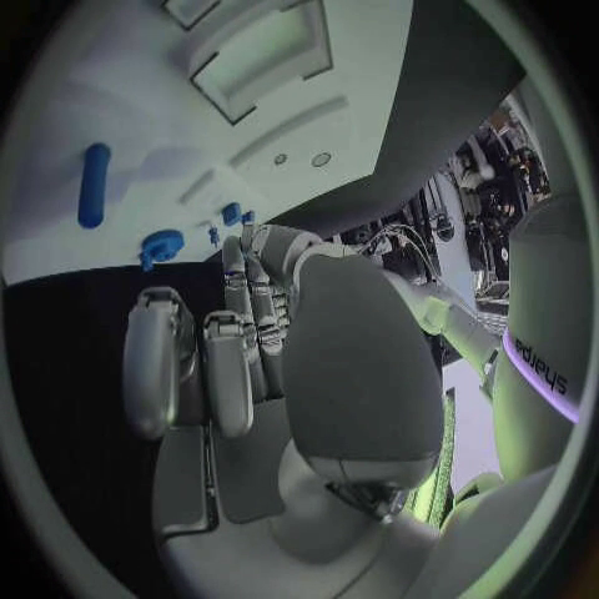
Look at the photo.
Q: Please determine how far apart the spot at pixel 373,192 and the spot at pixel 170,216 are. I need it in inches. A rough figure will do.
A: roughly 15in
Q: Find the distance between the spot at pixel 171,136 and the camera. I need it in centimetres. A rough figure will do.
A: roughly 8cm
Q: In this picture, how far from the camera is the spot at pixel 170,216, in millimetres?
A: roughly 157mm
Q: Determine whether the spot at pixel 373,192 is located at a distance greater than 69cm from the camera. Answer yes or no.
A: no
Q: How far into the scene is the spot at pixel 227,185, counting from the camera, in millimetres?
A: roughly 159mm
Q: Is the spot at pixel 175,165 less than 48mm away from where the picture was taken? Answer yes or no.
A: no
